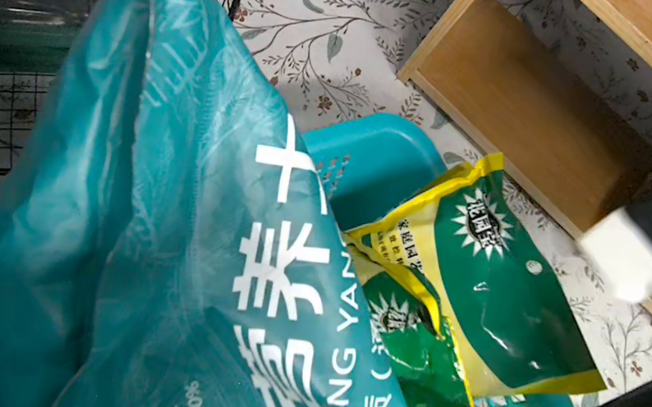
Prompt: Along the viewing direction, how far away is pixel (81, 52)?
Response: 11.0 cm

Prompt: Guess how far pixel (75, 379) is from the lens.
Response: 12.0 cm

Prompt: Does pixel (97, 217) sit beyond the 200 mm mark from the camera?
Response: no

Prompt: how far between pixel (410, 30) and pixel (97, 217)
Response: 47.6 cm

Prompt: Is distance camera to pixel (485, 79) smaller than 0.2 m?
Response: no

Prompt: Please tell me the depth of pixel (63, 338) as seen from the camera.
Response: 11.8 cm

